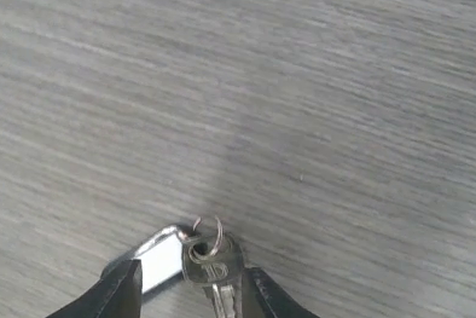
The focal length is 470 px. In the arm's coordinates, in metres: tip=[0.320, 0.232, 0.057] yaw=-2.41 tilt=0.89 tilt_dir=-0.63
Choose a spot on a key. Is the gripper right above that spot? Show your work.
Key: pixel (213, 270)
Where the gripper would land: (215, 266)
Error right in the image ≈ -0.001 m
Error up in the image ≈ -0.002 m
Image right, in the arm's axes = (cos(yaw), sin(yaw)) = (cos(-2.41), sin(-2.41)) = (-0.744, -0.668)
Image up, in the arm's axes = (-sin(yaw), cos(yaw)) = (0.668, -0.744)
Move = error right × image right + error up × image up = -0.001 × (-0.744, -0.668) + (-0.002) × (0.668, -0.744) = (-0.001, 0.002) m
New position = tip + move = (0.320, 0.232) + (-0.001, 0.002) = (0.319, 0.234) m
Distance to move = √((-0.001)² + 0.002²) = 0.002 m
Lined up (within 0.02 m)? 0.002 < 0.02, so yes
